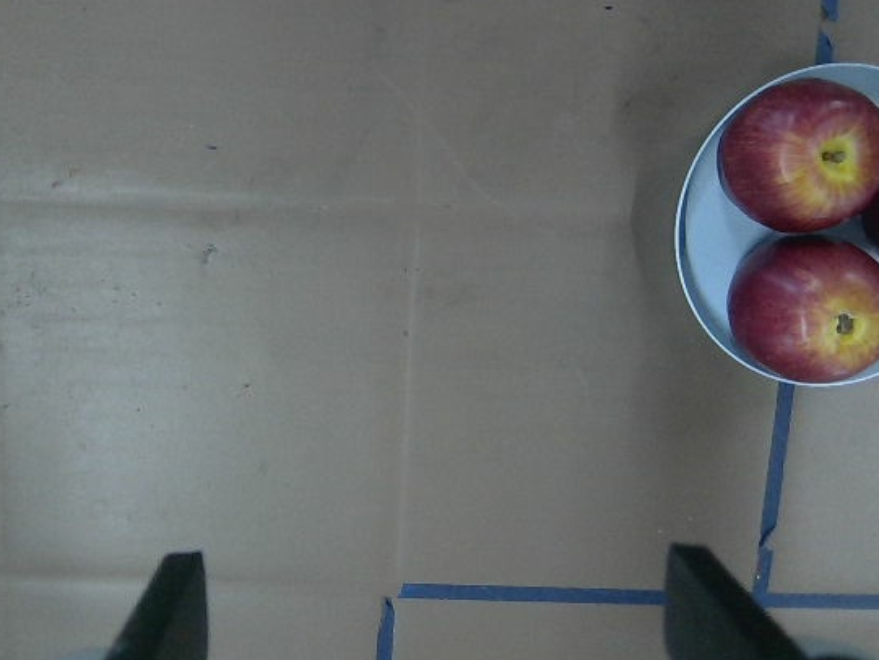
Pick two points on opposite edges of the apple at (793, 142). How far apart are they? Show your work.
Actual span ≈ 7.7 cm
Edges: (750, 99), (860, 209)
Apparent span = sqrt((860 - 750)^2 + (209 - 99)^2) = 156 px
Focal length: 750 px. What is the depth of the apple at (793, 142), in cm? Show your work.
Depth = focal length * actual span / apparent span = 750 * 7.7 / 156 = 37.0 cm
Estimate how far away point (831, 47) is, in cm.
42.7
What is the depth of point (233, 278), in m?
0.440
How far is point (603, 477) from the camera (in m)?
0.461
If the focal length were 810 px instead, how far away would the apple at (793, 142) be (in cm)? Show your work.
Depth = focal length * actual span / apparent span = 810 * 7.7 / 156 = 40.0 cm
